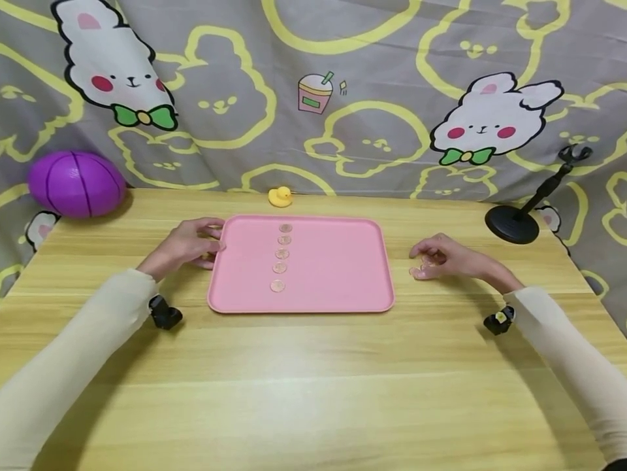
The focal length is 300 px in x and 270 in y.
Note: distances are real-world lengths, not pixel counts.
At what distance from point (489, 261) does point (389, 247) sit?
18.3 centimetres

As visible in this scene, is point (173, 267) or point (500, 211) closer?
point (173, 267)

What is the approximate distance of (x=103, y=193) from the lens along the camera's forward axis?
0.538 meters

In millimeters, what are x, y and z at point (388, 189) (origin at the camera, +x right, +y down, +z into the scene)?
(166, -113, 662)

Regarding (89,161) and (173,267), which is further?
(89,161)

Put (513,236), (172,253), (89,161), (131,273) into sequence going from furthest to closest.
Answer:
(513,236) → (89,161) → (172,253) → (131,273)

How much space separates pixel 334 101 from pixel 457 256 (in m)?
0.348

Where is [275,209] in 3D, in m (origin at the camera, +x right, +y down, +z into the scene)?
(-0.079, -0.061, 0.641)

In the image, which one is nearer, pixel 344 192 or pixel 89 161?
pixel 89 161

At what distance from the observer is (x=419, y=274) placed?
0.545m

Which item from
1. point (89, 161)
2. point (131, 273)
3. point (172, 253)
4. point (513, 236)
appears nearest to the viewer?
point (131, 273)

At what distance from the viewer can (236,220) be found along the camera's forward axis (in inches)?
23.83

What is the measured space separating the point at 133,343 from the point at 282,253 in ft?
0.868

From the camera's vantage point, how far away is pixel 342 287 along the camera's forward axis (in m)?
0.522

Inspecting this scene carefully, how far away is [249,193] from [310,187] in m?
0.132

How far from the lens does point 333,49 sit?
434mm

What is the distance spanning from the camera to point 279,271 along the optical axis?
53.9 centimetres

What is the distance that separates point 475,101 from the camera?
501 millimetres

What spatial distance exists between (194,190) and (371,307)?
1.471ft

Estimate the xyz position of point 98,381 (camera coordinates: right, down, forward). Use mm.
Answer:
(-280, 212, 419)

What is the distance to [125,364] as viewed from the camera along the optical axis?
431mm

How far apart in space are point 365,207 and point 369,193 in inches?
1.63

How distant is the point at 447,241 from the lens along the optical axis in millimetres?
537
